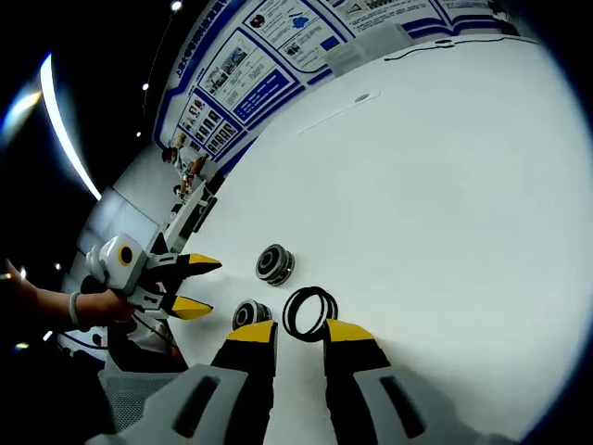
the point at column 206, row 175 distance from viewpoint:
2.31m.
the point at column 271, row 120 z distance from camera:
2.35m.
spatial distance the point at column 206, row 175 to the point at column 391, row 106:
2.53m.
the point at column 188, row 138 distance from lens:
3.02m.
